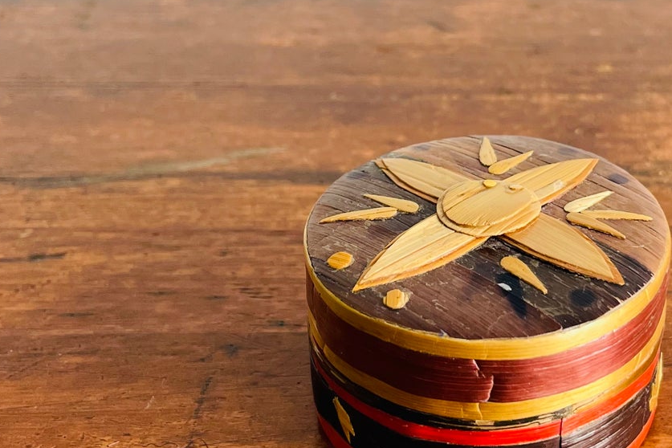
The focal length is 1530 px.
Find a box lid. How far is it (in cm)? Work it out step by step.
Location: (488, 246)
Opposite edges: (305, 246), (667, 246)
Apparent size = 667 - 305 = 362 px
Physical size ~ 7.0 cm
Distance from the camera = focal length * physical size / apparent size = 1530 * 7.0 / 362 = 29.6 cm
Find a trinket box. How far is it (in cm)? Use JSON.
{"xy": [488, 319], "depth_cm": 27.5}
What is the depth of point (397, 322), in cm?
27.4
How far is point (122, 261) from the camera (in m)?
0.37
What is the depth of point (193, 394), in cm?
31.9
